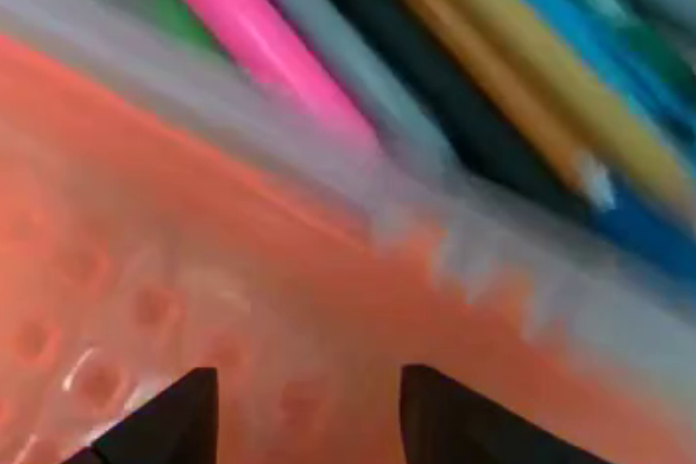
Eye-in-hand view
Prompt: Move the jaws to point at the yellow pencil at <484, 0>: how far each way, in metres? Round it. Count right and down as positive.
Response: [+0.03, -0.06]

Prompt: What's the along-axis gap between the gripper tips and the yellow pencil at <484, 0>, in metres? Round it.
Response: 0.03

